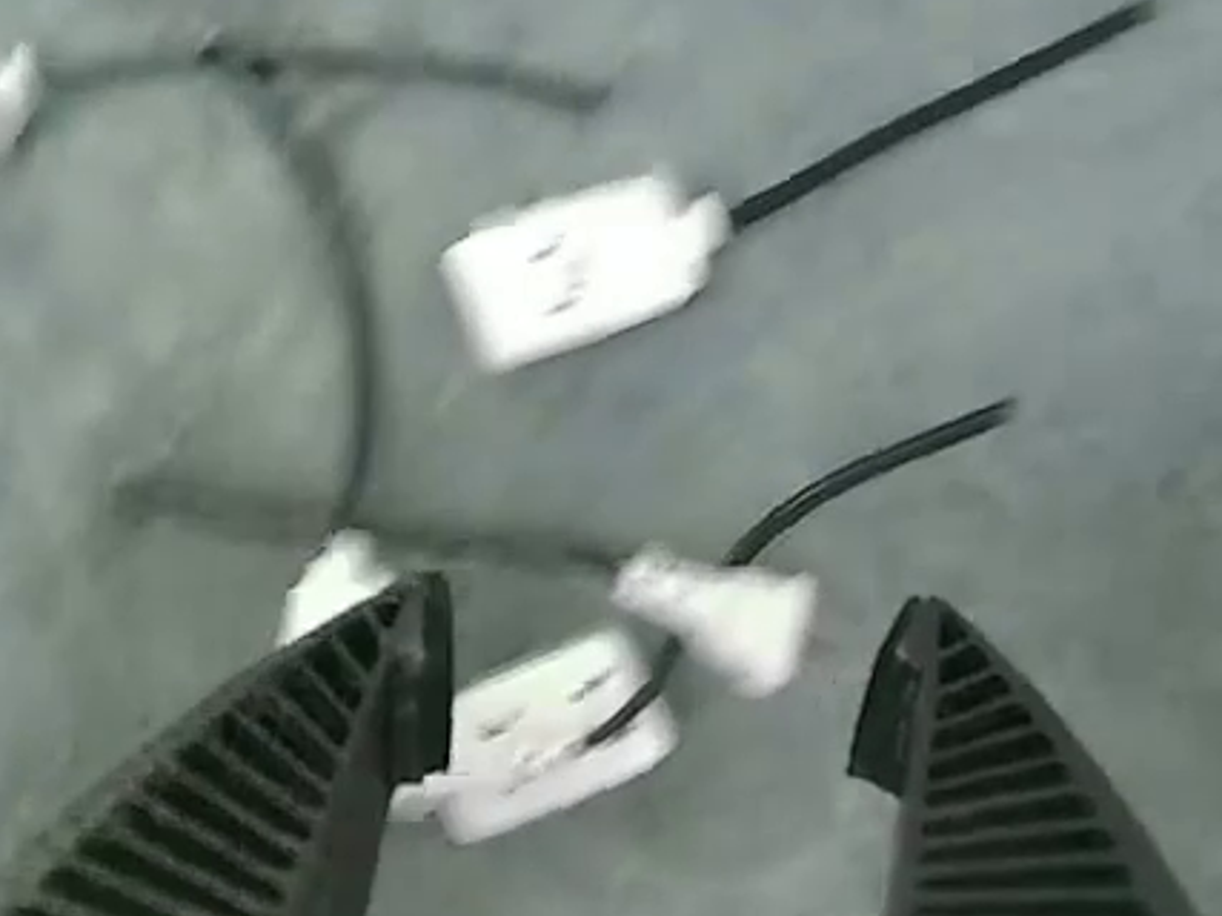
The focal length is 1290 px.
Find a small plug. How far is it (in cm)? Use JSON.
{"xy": [739, 622], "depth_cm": 28.5}
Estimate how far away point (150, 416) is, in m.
0.29
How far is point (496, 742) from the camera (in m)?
0.27
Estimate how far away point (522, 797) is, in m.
0.27
